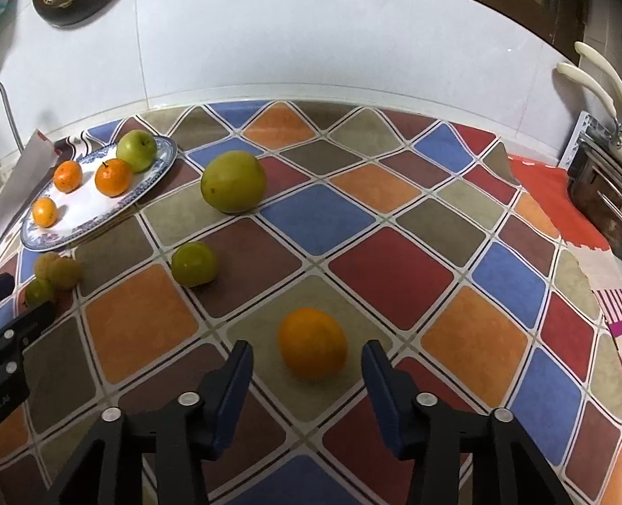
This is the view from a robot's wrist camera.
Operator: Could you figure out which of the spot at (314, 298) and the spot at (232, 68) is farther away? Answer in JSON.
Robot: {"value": "spot at (232, 68)"}
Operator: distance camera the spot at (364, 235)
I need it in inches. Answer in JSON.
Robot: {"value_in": 8.0}
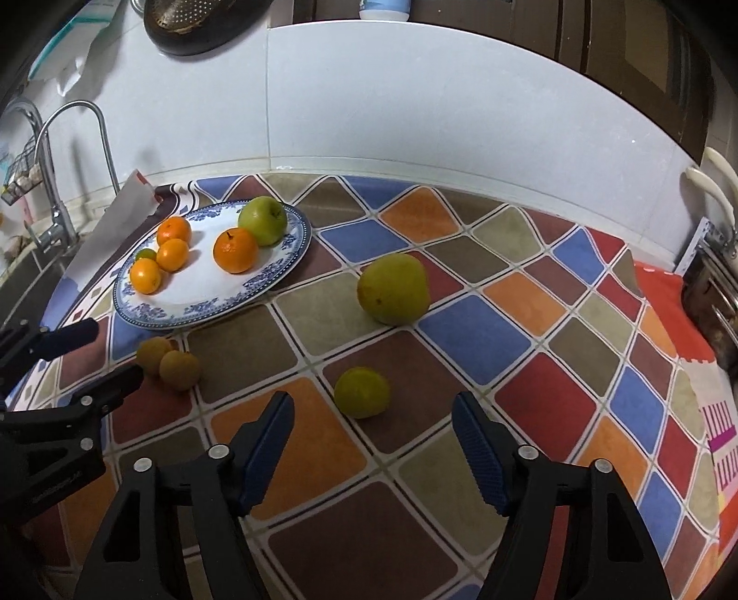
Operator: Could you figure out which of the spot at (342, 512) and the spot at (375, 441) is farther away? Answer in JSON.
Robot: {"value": "spot at (375, 441)"}
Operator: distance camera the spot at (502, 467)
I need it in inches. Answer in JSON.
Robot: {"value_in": 2.6}
